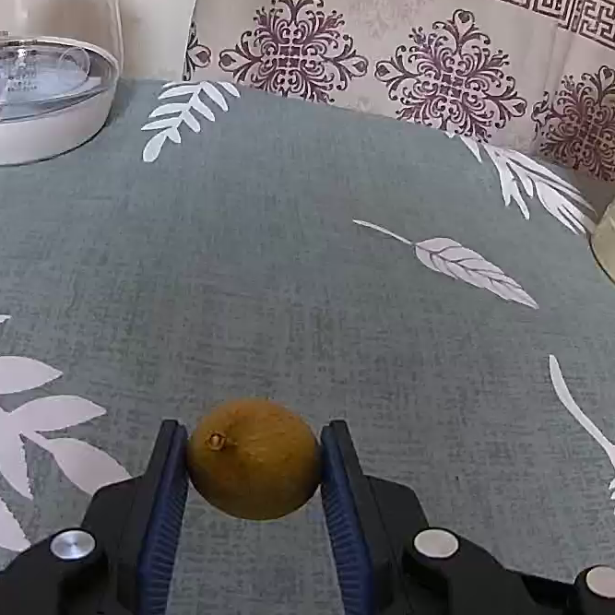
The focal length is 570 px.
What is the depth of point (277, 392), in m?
0.214
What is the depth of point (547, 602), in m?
0.069
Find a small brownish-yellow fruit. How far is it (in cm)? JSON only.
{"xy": [253, 456], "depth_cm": 11.1}
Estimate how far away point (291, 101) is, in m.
0.446
